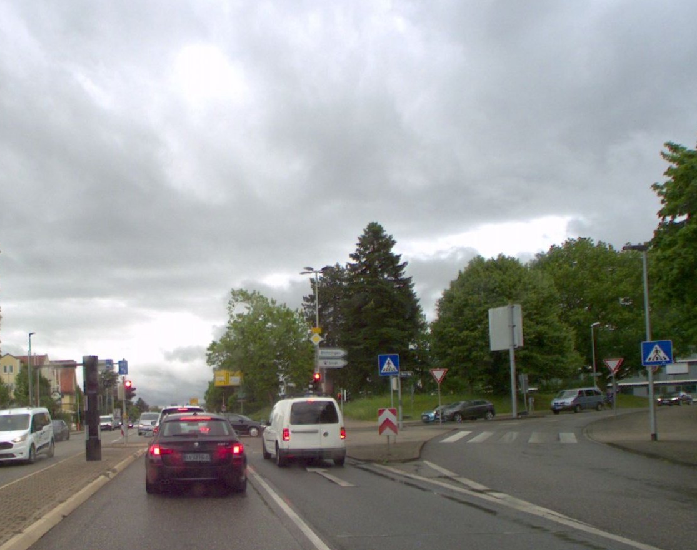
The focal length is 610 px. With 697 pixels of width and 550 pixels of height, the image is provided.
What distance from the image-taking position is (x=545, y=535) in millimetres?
7421

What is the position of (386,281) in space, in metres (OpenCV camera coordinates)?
(3.49, 0.79, 67.81)

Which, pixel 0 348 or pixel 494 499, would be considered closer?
pixel 494 499

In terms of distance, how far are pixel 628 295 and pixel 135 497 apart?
73.6 meters

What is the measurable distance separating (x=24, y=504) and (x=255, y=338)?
55.3 m

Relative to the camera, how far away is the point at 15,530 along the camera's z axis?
20.1 ft

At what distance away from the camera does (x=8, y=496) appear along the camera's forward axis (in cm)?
872

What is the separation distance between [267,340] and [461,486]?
172ft

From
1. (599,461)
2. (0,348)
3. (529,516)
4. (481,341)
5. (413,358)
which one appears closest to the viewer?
(529,516)

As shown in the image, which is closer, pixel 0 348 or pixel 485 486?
pixel 485 486

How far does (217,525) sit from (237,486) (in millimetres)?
3097

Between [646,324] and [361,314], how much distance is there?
28.7 metres

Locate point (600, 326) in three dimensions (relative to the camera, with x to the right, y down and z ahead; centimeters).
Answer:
(2763, 654, 8006)

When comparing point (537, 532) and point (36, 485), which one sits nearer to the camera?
point (537, 532)

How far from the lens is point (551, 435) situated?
87.1ft

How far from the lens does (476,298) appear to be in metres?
62.2

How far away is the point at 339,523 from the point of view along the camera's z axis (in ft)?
25.1

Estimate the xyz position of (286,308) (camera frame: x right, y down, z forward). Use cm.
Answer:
(-619, 314, 6174)

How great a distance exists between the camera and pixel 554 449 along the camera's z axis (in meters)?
20.0

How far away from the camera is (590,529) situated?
25.7 feet

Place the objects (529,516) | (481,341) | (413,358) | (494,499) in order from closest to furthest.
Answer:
(529,516)
(494,499)
(481,341)
(413,358)

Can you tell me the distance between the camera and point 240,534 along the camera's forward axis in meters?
6.78

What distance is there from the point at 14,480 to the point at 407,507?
9016mm
